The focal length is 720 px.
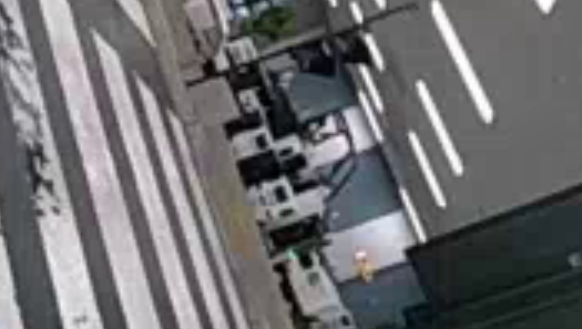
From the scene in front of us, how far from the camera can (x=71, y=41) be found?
13.291 ft

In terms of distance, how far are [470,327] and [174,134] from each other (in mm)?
5032

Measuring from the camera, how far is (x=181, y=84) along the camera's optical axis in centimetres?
713.0

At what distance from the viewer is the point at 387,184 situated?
9163 mm

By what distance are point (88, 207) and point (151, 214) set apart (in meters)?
1.20

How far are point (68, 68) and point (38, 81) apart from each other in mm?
551

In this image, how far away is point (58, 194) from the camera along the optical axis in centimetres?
299.4

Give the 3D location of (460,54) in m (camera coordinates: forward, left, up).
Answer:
(6.688, -1.454, 0.983)

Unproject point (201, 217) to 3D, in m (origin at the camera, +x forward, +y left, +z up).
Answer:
(6.177, 0.784, -0.451)

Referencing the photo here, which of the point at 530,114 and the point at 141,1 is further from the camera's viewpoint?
the point at 141,1

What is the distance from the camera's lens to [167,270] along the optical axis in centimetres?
438.1

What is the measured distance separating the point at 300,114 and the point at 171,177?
357.7 cm

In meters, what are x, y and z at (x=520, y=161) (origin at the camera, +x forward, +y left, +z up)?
(6.534, -1.886, 0.043)

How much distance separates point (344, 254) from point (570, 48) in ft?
16.87

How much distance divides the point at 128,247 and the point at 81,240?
0.67 metres

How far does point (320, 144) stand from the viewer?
354.17 inches

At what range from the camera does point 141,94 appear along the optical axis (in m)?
5.55

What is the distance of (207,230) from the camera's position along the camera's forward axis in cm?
628.4

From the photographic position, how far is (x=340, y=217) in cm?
931.5
